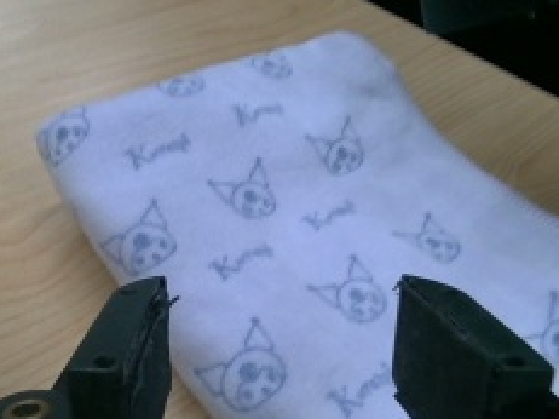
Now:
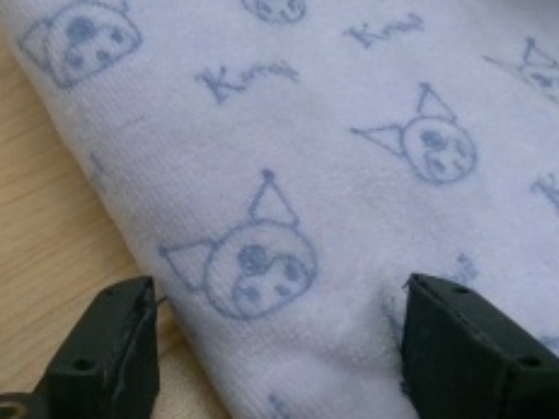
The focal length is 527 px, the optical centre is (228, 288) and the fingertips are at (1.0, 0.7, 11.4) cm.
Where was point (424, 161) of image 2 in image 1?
[351, 309]
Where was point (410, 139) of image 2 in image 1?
[342, 296]
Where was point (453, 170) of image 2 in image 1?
[369, 314]
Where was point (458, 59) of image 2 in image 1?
[376, 235]
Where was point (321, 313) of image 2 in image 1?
[289, 402]
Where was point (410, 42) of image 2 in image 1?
[345, 223]
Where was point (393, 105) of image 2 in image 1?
[333, 270]
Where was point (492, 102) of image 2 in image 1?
[396, 265]
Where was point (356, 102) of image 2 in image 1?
[310, 269]
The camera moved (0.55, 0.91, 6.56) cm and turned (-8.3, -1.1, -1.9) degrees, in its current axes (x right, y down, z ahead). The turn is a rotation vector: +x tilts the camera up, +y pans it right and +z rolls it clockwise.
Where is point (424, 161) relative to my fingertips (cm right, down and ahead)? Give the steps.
Match in image 1: (351, 309)
Lens distortion: small
Corrected for the turn = (351, 309) rotated by (8.3, 1.1, 1.9) degrees = (363, 237)
Parallax in y = 237 - 161 = 76 px
Pixels from centre = 237 - 288 = -51 px
Depth = (focal length · move down - pixels from centre · move ahead) / parallax = (527 · 0.91 - (-51) · 6.56) / 76 = (479.57 - (-334.56)) / 76 = 814.13 / 76 = 10.7 cm
Right of the camera = (x - centre x) · depth / focal length = (424 - 228) · 10.7 / 527 = 4.0 cm
Down from the camera = (y - centre y) · depth / focal length = (161 - 288) · 10.7 / 527 = -2.6 cm
From the fingertips = (right, down, depth) - fingertips = (4.0, -2.6, 10.7) - (1.0, 0.7, 11.4) = (3.0, -3.3, -0.7) cm
Between the fingers? no
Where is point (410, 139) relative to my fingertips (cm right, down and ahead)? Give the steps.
Match in image 1: (342, 296)
Lens distortion: small
Corrected for the turn = (342, 296) rotated by (8.3, 1.1, 1.9) degrees = (355, 223)
Parallax in y = 223 - 139 = 84 px
Pixels from centre = 223 - 288 = -65 px
Depth = (focal length · move down - pixels from centre · move ahead) / parallax = (527 · 0.91 - (-65) · 6.56) / 84 = (479.57 - (-426.4)) / 84 = 905.97 / 84 = 10.8 cm
Right of the camera = (x - centre x) · depth / focal length = (410 - 228) · 10.8 / 527 = 3.7 cm
Down from the camera = (y - centre y) · depth / focal length = (139 - 288) · 10.8 / 527 = -3.1 cm
From the fingertips = (right, down, depth) - fingertips = (3.7, -3.1, 10.8) - (1.0, 0.7, 11.4) = (2.7, -3.8, -0.6) cm
Between the fingers? no
